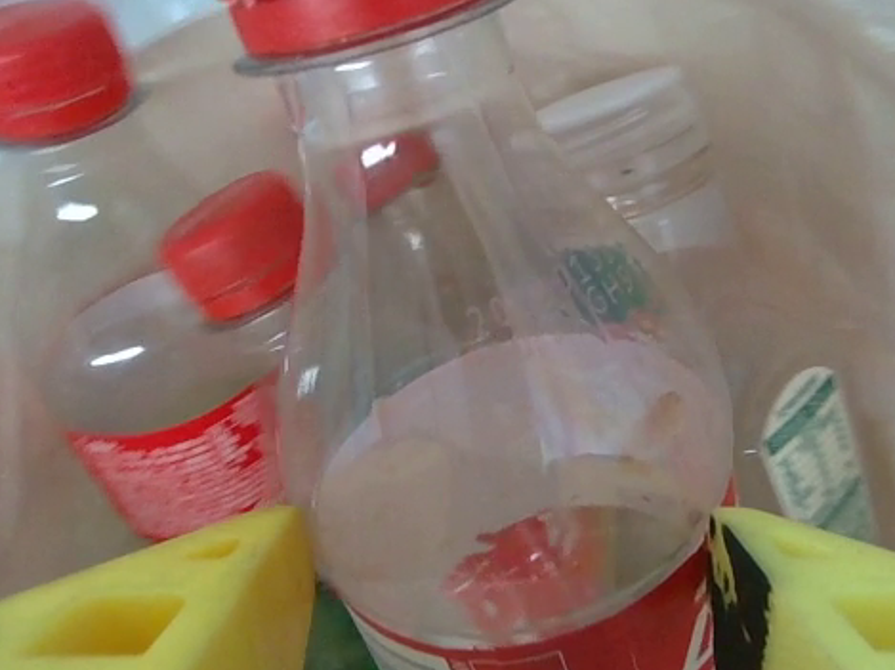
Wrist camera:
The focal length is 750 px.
If this photo were printed on thin paper, held up to a light and viewed from the back, on which side would the red label at (628, 659) be: left or right? Left.
Suppose the robot wants the red label at (628, 659) to leave its view as fast as possible. Should it rotate the camera right or left? Left.
